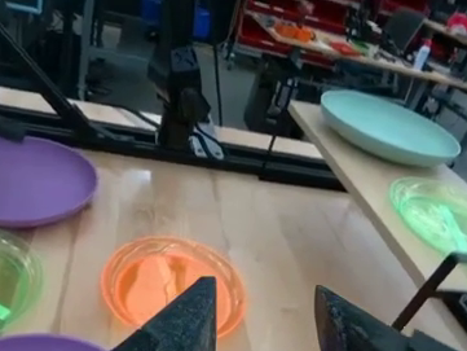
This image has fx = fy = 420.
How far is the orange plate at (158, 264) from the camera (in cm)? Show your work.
Real span ≈ 15.8 cm
Edge pixels: (101, 276), (245, 292)
Span in the image = √((245 − 101)² + (292 − 276)²) = 145 px
Distance = focal length × real span ÷ span in the image = 420 × 15.8 ÷ 145 = 45.8 cm
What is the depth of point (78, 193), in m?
0.53
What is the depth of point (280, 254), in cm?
55.4
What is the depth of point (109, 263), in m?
0.46
